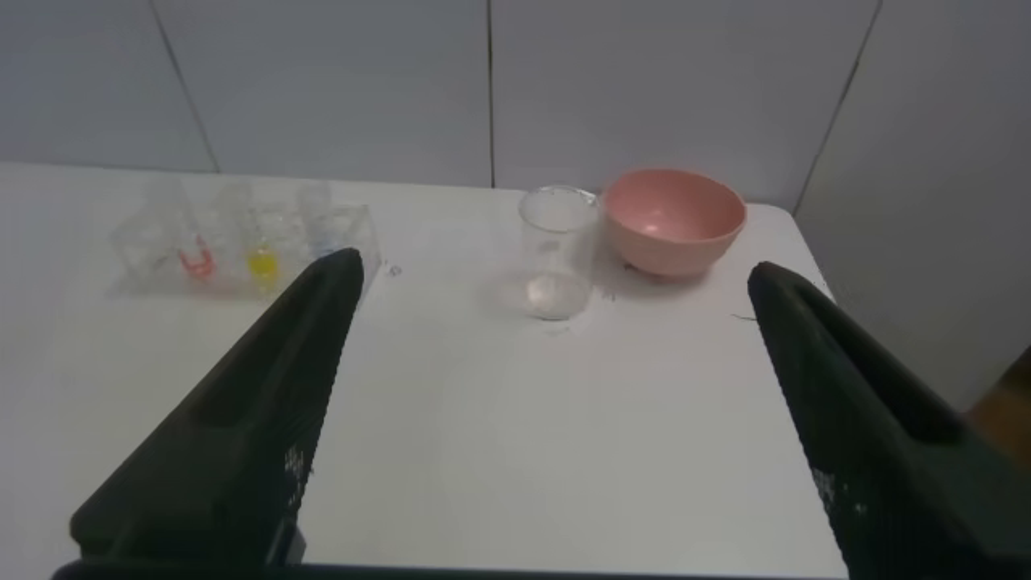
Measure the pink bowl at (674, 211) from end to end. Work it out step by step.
Real span ≈ 14.6 cm
Edges: (606, 223), (743, 223)
Span in pixels = 743 - 606 = 137 px
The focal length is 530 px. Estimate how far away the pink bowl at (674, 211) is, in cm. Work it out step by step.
Distance = focal length × real span / span in pixels = 530 × 14.6 / 137 = 56.5 cm
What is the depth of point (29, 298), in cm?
54.5
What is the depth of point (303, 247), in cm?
52.3
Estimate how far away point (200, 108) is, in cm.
68.5
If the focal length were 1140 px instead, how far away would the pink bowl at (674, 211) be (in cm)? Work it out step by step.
Distance = focal length × real span / span in pixels = 1140 × 14.6 / 137 = 121.5 cm
